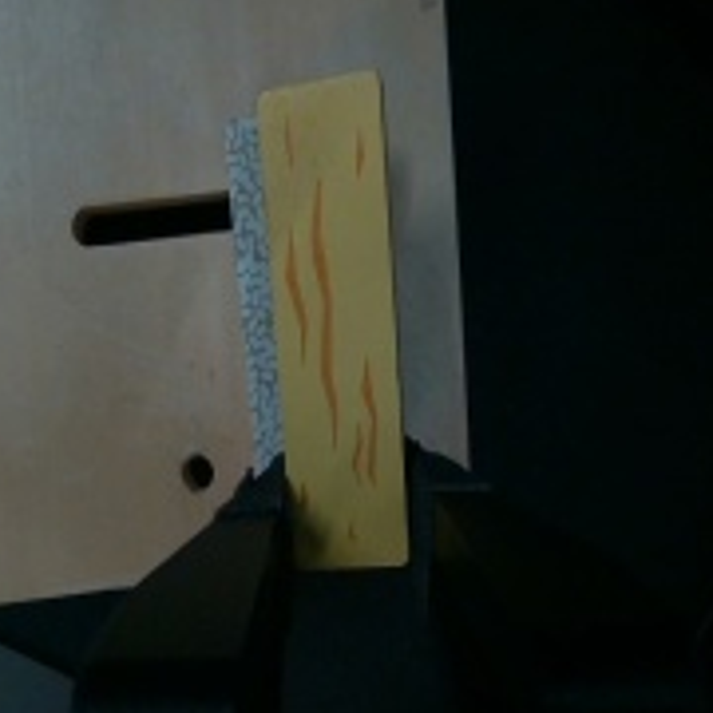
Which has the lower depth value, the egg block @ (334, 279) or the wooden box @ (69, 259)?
The egg block.
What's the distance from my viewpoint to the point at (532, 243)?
About 30.3 centimeters.
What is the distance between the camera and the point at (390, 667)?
About 29.0 centimeters.
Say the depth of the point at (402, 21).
About 17.0 centimeters.
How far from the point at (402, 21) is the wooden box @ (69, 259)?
About 10.0 centimeters.
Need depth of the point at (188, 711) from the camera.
About 6.9 centimeters.
